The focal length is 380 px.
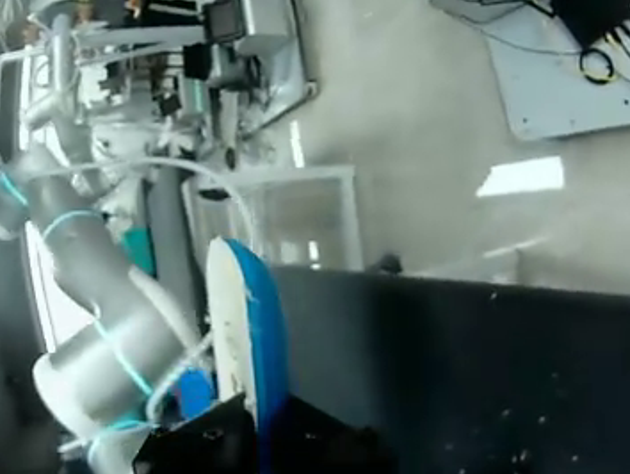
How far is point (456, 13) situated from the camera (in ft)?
2.427

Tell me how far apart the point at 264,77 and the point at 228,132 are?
85.6 cm

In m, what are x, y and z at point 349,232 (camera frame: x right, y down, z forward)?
(0.150, -0.020, 1.616)

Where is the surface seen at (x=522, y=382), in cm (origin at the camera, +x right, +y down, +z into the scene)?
(14.1, 9.1, 20.9)

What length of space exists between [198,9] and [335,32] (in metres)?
0.990

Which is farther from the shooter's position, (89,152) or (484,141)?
(89,152)

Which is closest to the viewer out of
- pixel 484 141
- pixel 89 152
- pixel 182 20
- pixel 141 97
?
pixel 484 141

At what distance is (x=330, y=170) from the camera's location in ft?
5.021

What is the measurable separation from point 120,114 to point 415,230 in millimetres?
3282

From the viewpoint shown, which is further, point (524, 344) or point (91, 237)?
point (91, 237)

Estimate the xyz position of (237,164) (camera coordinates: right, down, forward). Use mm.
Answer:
(-559, -535, 2699)

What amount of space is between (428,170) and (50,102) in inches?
50.13

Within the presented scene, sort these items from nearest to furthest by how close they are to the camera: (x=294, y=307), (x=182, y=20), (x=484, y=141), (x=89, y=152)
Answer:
(x=294, y=307), (x=484, y=141), (x=89, y=152), (x=182, y=20)

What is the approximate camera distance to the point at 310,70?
170.2cm

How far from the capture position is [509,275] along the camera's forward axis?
3.184 ft

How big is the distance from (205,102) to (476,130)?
2.479 metres

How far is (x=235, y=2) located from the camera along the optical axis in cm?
155.6

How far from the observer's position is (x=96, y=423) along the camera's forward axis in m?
0.277

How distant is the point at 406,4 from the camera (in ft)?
3.665

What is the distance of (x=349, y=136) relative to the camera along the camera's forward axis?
5.065ft

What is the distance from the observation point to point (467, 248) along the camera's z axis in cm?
110.5

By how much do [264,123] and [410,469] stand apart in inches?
80.15

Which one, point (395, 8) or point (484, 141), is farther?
point (395, 8)
